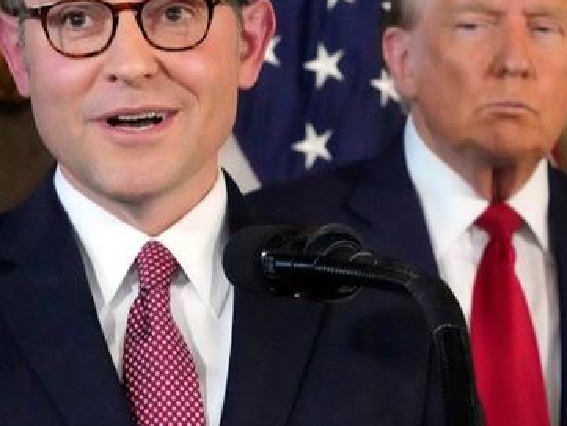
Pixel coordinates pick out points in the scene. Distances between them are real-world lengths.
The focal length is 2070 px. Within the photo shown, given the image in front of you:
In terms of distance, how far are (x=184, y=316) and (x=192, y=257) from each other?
64 millimetres

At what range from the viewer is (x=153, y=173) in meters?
2.13

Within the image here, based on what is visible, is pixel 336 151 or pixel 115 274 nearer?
pixel 115 274

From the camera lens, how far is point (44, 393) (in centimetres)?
206

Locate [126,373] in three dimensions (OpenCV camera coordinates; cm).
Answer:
(-16, 16, 211)

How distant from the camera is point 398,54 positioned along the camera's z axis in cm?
336

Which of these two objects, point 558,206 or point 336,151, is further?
point 336,151

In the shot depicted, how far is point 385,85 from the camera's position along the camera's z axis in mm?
3891

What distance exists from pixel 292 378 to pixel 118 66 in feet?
1.19

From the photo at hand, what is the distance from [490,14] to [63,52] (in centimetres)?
126

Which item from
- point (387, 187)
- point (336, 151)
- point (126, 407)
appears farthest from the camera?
point (336, 151)

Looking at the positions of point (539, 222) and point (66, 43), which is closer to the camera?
point (66, 43)

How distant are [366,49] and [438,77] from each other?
0.61m

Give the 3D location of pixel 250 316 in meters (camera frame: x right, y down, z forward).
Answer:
(-0.03, 0.11, 2.14)

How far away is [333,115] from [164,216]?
170 centimetres

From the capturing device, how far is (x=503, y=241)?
3183 millimetres

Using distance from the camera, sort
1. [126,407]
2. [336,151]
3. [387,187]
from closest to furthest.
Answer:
[126,407] → [387,187] → [336,151]

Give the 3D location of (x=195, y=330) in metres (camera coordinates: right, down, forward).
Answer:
(-0.09, 0.12, 2.17)

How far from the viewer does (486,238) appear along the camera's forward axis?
127 inches

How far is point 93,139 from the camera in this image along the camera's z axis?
84.2 inches

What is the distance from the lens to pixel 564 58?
3.28m

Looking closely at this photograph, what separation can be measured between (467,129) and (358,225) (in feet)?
0.77

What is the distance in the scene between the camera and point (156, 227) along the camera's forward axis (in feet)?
7.20
